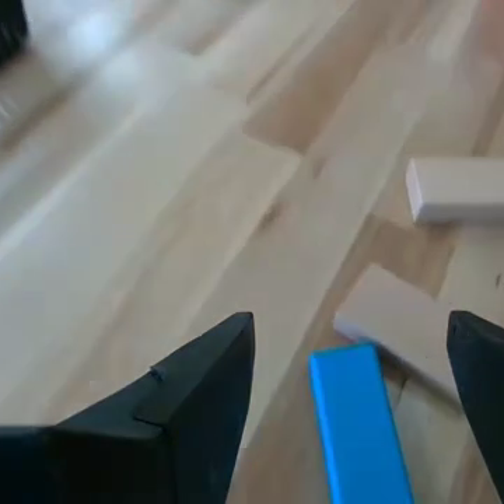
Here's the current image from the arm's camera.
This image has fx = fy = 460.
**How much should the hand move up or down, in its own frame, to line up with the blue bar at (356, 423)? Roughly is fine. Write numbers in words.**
down: five centimetres

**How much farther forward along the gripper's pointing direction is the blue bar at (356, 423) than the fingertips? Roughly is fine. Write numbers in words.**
three centimetres

